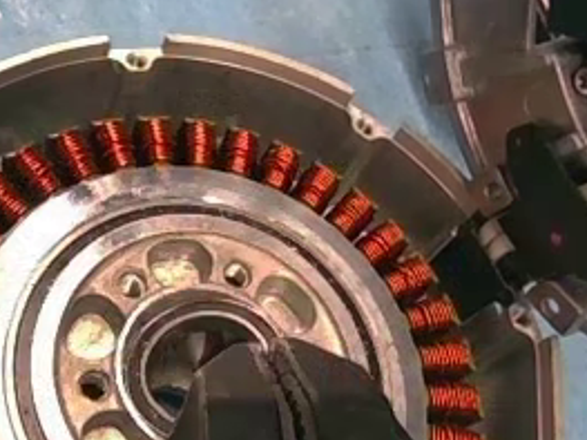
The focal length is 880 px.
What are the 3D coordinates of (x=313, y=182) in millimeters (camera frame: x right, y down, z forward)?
(3, -5, 129)

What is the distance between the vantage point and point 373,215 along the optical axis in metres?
0.13

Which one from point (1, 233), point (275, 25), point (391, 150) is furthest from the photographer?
point (275, 25)

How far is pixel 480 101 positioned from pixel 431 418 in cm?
4.3

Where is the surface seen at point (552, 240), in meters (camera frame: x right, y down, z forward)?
(0.032, 0.003, 0.117)

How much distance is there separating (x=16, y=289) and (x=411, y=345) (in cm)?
5.3

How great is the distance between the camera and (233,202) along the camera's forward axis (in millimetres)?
122

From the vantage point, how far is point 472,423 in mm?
122

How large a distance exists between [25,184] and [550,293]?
70 millimetres

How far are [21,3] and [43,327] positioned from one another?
7.7cm

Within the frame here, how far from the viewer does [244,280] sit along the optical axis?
0.12 meters

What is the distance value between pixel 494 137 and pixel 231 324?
0.04m

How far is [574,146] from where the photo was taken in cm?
11.3

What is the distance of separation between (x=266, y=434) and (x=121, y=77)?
0.209 ft

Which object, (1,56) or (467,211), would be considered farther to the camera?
(1,56)

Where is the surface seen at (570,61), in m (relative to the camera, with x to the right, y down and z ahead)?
(0.033, -0.019, 0.113)

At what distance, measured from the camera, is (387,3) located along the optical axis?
7.26 inches

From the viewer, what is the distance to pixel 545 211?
0.12 metres

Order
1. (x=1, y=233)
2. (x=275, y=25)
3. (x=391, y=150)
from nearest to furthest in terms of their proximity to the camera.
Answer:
(x=1, y=233), (x=391, y=150), (x=275, y=25)

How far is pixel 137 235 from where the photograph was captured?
115 mm

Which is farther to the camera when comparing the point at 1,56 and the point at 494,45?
the point at 1,56

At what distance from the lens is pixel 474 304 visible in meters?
0.13
